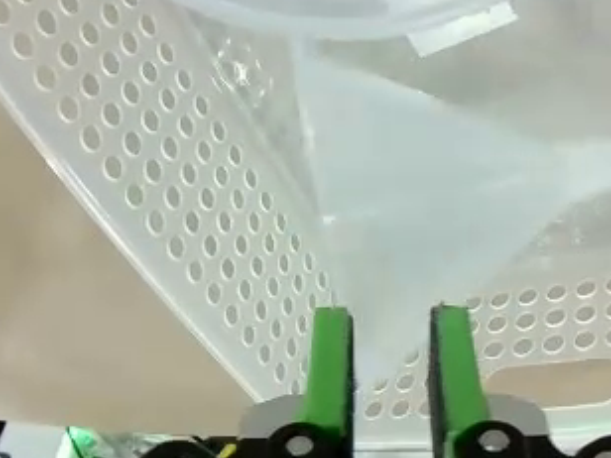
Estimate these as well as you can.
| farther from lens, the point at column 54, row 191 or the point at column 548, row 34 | The point at column 54, row 191. |
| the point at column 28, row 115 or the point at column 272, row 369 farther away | The point at column 272, row 369. |
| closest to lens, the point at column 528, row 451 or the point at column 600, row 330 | The point at column 528, row 451. |
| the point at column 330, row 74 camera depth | 25.0 centimeters. |
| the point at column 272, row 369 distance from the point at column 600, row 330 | 12.6 centimeters. |
